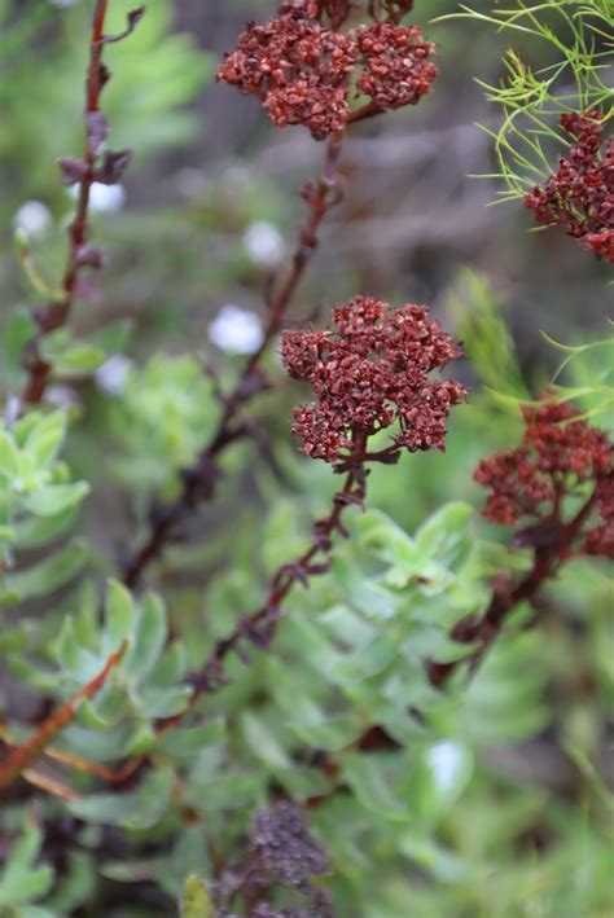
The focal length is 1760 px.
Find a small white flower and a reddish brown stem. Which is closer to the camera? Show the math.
Small white flower: pixel (236, 330), depth ≈ 53.9 cm
Reddish brown stem: pixel (244, 385), depth ≈ 40.6 cm
Comparison: 40.6 < 53.9
Closer to the camera: reddish brown stem
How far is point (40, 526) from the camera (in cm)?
40.1
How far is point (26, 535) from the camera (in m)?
0.40
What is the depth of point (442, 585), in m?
0.37
